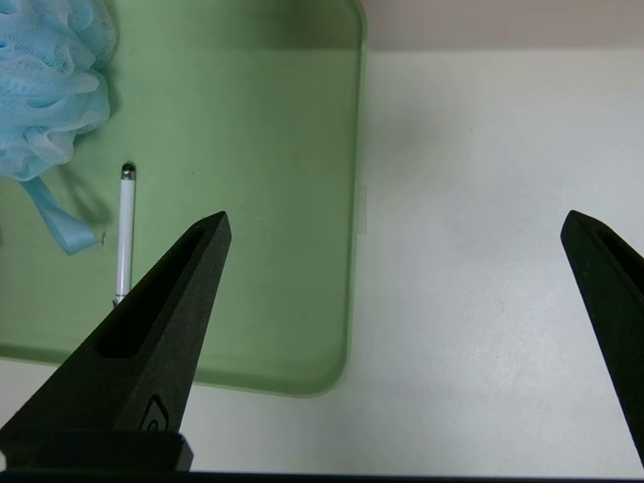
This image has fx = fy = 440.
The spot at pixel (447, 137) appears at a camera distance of 26.7 cm.
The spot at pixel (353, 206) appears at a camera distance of 28.4 cm.
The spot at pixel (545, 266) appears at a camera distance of 26.3 cm.
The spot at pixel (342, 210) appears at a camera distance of 28.6 cm.
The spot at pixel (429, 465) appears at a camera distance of 29.4 cm.
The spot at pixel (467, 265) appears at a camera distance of 27.3 cm.
